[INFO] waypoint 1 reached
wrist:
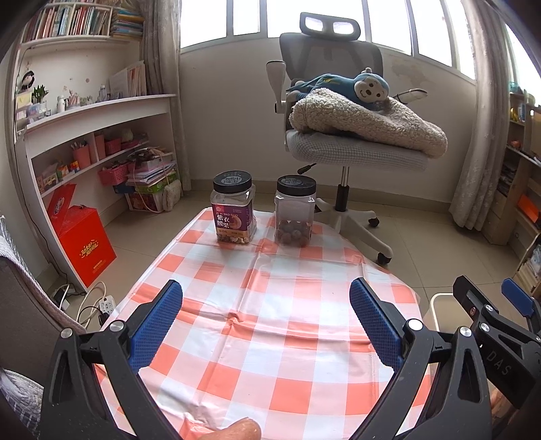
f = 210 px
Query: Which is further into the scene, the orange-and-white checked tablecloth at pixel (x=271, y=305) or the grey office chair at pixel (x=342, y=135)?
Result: grey office chair
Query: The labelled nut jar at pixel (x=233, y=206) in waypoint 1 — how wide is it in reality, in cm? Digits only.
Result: 9.9
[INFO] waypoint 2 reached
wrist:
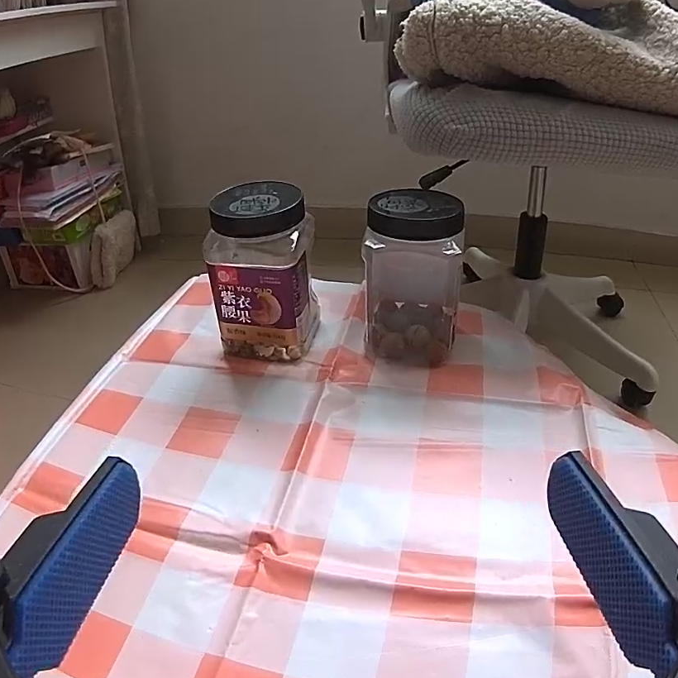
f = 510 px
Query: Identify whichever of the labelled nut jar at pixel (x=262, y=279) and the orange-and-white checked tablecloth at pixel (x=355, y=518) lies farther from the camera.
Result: labelled nut jar
